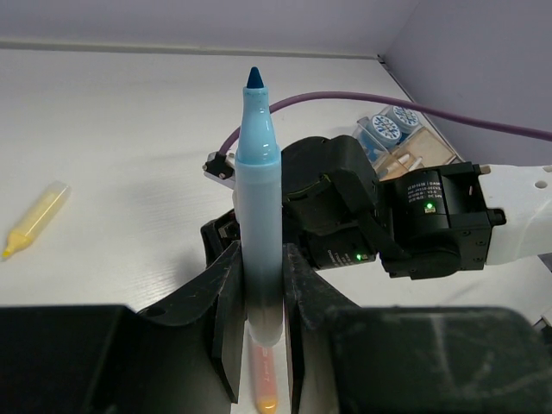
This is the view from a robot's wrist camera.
How much is the distance from pixel (20, 244) to pixel (151, 214)?
A) 516 mm
B) 138 mm
C) 267 mm
D) 998 mm
Answer: B
Pixel (429, 198) and pixel (463, 24): which one is nearer to the camera?
A) pixel (429, 198)
B) pixel (463, 24)
Answer: A
Is pixel (20, 244) less than 800 mm away from where the picture was taken?
A) No
B) Yes
Answer: B
Between pixel (463, 24) and pixel (398, 27), what's the distance?
A) 173 mm
B) 245 mm
C) 86 mm
D) 122 mm
Answer: A
Is the camera more than 470 mm away from pixel (512, 35)?
A) Yes
B) No
Answer: A
the camera and pixel (398, 27) less than 400 mm apart?
A) No
B) Yes
Answer: A
